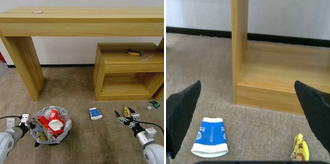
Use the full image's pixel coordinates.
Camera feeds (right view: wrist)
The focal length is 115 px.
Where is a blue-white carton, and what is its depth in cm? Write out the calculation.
Location: (210, 137)
Endpoints: (196, 137), (226, 137)
Size in the image = 226 - 196 = 30 px
Actual size ≈ 10.9 cm
Distance = focal length · actual size / size in the image = 115 · 10.9 / 30 = 41.8 cm
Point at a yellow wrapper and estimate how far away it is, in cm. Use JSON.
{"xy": [300, 148], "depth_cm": 39.6}
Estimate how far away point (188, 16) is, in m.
1.065
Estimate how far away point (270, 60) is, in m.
0.635
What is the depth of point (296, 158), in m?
0.377
